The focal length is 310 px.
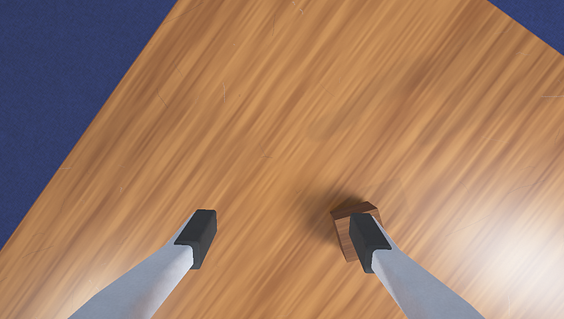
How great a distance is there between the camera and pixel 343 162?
0.703 feet

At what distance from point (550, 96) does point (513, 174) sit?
0.188 feet

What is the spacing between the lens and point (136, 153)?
220 mm

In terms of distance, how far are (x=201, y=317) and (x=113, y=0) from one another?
3.611ft

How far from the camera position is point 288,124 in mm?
215

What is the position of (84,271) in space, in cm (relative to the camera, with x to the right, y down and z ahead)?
(-14.4, 8.2, 22.4)

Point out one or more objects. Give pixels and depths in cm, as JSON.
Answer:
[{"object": "block", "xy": [343, 226], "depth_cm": 18.8}]

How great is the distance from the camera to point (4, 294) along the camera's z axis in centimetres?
22.8

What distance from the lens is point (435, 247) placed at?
213 millimetres

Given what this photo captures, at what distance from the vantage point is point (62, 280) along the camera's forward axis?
0.23 meters

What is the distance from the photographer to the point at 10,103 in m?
1.01

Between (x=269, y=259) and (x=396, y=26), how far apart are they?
0.605 ft

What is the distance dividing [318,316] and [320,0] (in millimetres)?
221

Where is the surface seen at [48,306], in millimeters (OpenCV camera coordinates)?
(-172, 108, 226)

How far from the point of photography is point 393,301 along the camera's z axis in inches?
8.49
